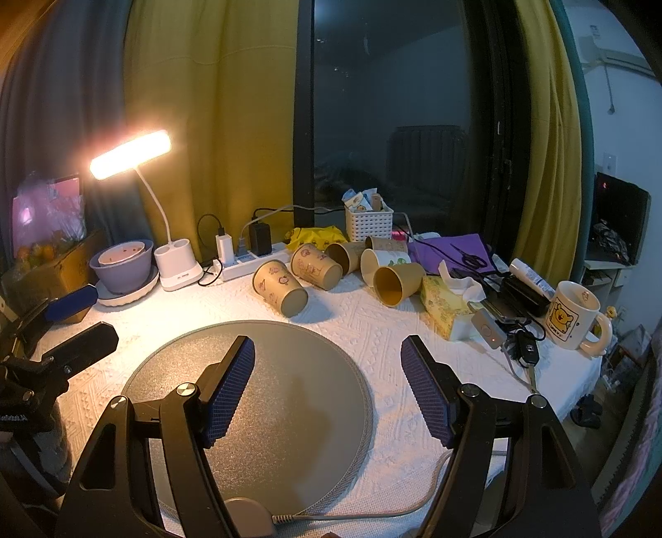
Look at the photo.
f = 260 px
Say whether the round grey mat @ [265, 373] is located less than 590 mm from the camera that shot this. (yes/no)
Answer: yes
In terms of distance from the camera, by what margin does the spot at pixel [215, 215] exceed the spot at pixel [140, 359]? A rough figure will do. Tell me briefly.
Answer: Roughly 232 mm.
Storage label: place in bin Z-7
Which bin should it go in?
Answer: Z-7
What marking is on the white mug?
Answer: The mug has a yellow cartoon bear face on it.
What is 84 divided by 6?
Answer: 14
Is the power strip @ [252, 259] at a shallower depth than the tissue box @ [449, 313]? (yes/no)
Answer: no
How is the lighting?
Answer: Dim, with a bright lamp on the left
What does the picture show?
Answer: Black gripper jaws reach over a white-covered table with a round grey mat, paper cups, a lit lamp and assorted clutter in front of a dark window.
